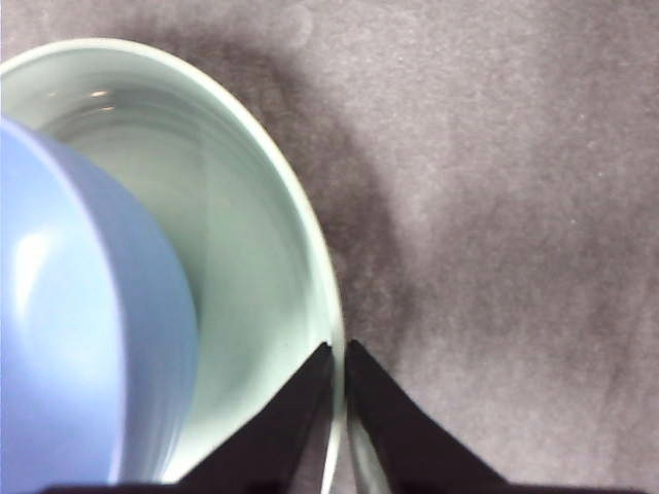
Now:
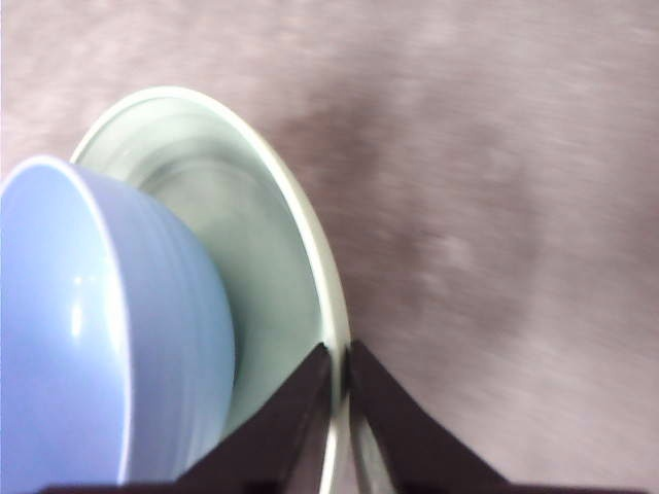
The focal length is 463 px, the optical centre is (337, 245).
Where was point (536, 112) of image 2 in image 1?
out of view
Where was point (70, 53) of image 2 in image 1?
out of view
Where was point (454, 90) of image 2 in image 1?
out of view
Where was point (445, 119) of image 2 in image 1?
out of view
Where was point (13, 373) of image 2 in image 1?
out of view
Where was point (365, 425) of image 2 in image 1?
on the gripper
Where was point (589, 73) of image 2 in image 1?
out of view
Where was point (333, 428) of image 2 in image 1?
moved
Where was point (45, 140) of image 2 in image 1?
out of view
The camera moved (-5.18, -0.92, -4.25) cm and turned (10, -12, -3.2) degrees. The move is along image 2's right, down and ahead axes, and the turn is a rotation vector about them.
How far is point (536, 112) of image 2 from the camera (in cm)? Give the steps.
Same point in image 1: out of view, so can't triangulate
Estimated depth ≈ 20.4 cm
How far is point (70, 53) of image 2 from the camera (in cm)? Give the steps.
Same point in image 1: out of view, so can't triangulate
Estimated depth ≈ 45.8 cm
